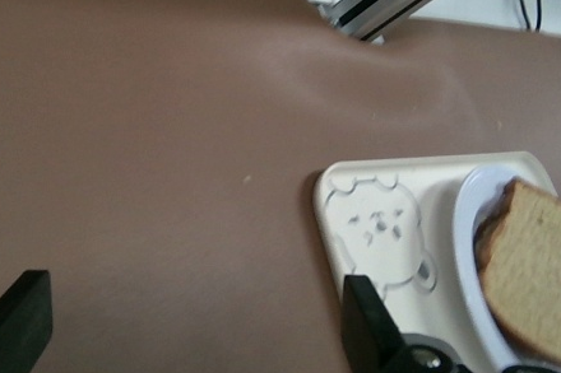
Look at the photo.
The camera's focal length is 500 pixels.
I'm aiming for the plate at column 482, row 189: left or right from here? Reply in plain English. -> In this image, the plate at column 482, row 189 sits on the gripper's right.
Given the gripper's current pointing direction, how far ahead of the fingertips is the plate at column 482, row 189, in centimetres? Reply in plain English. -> To be level with the plate at column 482, row 189, the gripper must still advance 28.3 centimetres.
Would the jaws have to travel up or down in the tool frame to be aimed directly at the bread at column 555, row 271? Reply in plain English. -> For pointing at the bread at column 555, row 271, the required vertical shift in the end effector's frame is down.
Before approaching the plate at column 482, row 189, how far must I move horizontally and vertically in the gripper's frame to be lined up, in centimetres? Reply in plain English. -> In gripper coordinates, pointing the fingers straight at the plate at column 482, row 189 calls for a shift of 24.1 centimetres to the right and 3.0 centimetres down.
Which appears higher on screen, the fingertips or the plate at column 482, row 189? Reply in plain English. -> In the picture, the plate at column 482, row 189 appears higher than the fingertips.
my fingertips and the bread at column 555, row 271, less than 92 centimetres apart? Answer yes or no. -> Yes.
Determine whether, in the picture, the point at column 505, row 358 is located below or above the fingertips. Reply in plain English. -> The point at column 505, row 358 appears below the fingertips in the picture.
